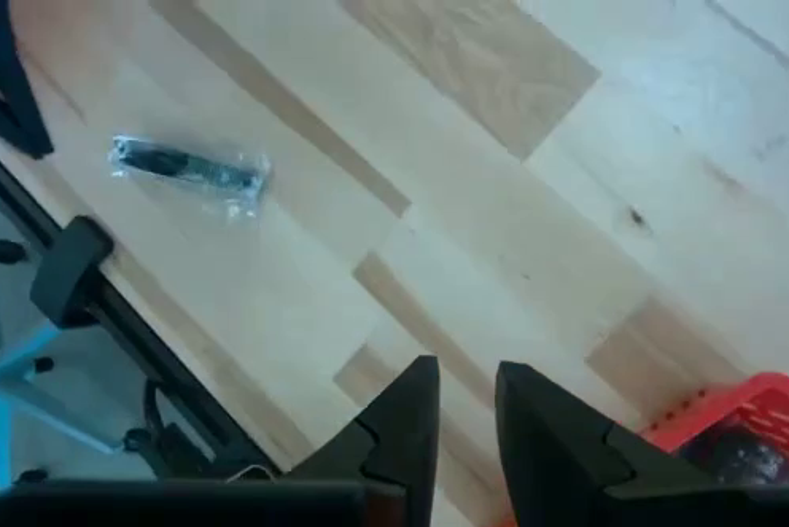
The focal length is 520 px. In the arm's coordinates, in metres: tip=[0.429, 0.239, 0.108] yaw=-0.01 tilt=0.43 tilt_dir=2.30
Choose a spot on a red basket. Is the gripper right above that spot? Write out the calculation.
Red basket: at (770, 403)
Where the gripper would land: (527, 321)
Gap right in the image ≈ 0.079 m
Gap up in the image ≈ -0.019 m
Image right, in the arm's axes = (cos(yaw), sin(yaw)) = (cos(-0.01), sin(-0.01)) = (1.000, -0.010)
Image up, in the arm's axes = (-sin(yaw), cos(yaw)) = (0.010, 1.000)
Move = gap right * image right + gap up * image up = 0.079 * (1.000, -0.010) + (-0.019) * (0.010, 1.000) = (0.079, -0.020) m
New position = tip + move = (0.429, 0.239) + (0.079, -0.020) = (0.508, 0.219) m
Distance to move = sqrt(0.079^2 + (-0.020)^2) = 0.081 m
Lined up (within 0.02 m)? 0.081 >= 0.02, so no
